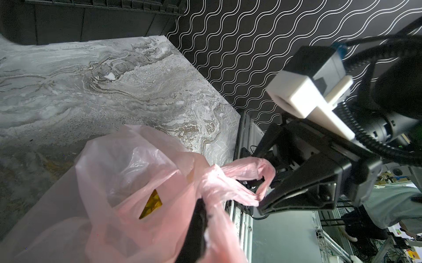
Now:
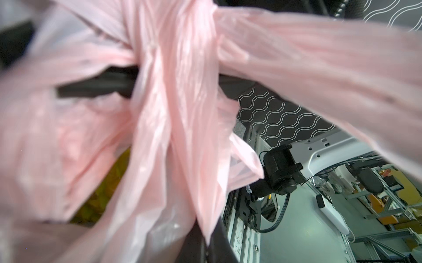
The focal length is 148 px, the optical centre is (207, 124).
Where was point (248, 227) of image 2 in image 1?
[244, 213]
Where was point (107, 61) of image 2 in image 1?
out of view
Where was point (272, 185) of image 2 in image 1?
hidden
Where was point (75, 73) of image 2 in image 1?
out of view
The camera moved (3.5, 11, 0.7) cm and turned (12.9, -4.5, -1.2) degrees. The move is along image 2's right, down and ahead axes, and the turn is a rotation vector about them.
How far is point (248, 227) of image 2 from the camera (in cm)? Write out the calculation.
Same point in image 1: (244, 213)
Lens distortion: small, but non-square pixels can throw off triangulation
Depth by eye ~ 33.4 cm
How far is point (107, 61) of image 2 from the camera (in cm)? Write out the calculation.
Same point in image 1: out of view, so can't triangulate
Depth by eye ~ 5.2 cm
